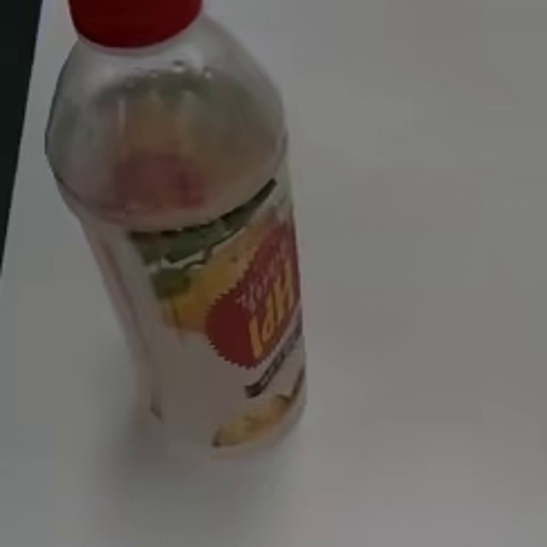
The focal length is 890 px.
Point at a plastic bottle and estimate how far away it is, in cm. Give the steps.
Pixel: (182, 205)
Endpoints: (75, 212), (285, 127)
Size in pixels = √((285 - 75)² + (212 - 127)²) = 227 px
True size ≈ 6.1 cm
Depth = focal length × true size / size in pixels = 890 × 6.1 / 227 = 23.9 cm
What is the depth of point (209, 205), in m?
0.234
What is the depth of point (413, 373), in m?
0.369
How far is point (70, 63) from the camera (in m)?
0.222
